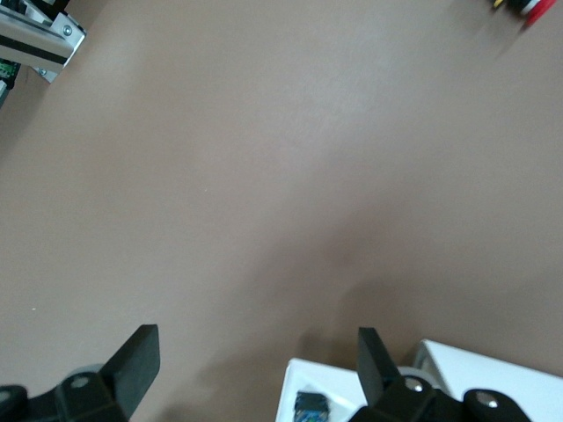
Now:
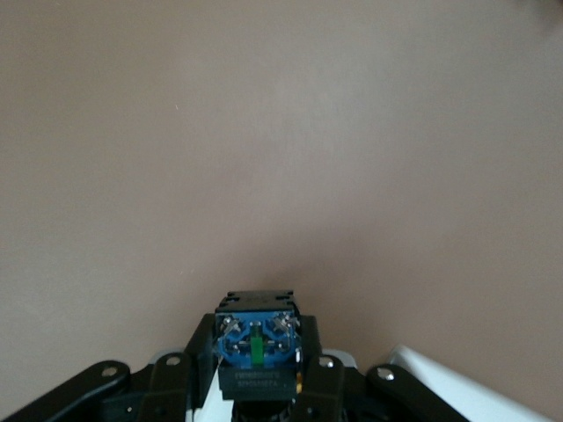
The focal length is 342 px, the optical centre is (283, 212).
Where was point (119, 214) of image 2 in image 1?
[185, 277]
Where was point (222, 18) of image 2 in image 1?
[220, 109]
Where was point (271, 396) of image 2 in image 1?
moved
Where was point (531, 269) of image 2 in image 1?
[532, 252]
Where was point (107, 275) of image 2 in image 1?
[189, 323]
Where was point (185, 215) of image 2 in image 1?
[234, 268]
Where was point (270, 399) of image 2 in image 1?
moved
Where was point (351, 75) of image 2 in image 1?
[336, 127]
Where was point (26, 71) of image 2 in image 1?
[91, 189]
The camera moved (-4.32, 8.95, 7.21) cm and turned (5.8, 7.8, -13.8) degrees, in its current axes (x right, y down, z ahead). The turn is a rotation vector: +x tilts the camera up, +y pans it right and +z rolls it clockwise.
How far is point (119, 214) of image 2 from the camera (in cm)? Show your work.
Match in image 1: (185, 277)
Lens distortion: small
Corrected for the turn = (185, 277) rotated by (-5.8, -7.8, 13.8) degrees = (111, 285)
Shift in y = 285 − 214 = 71 px
Pixels from centre = 285 − 212 = 73 px
Depth = (focal length × move down − pixels from centre × move ahead) / shift = (342 × 8.95 − 73 × 7.21) / 71 = (3060.9 − 526.33) / 71 = 2534.57 / 71 = 35.7 cm
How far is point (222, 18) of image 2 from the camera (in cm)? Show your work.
Match in image 1: (220, 109)
Lens distortion: small
Corrected for the turn = (220, 109) rotated by (-5.8, -7.8, 13.8) degrees = (196, 126)
Shift in y = 126 − 18 = 108 px
Pixels from centre = 126 − 212 = -86 px
Depth = (focal length × move down − pixels from centre × move ahead) / shift = (342 × 8.95 − (-86) × 7.21) / 108 = (3060.9 − (-620.06)) / 108 = 3680.96 / 108 = 34.1 cm
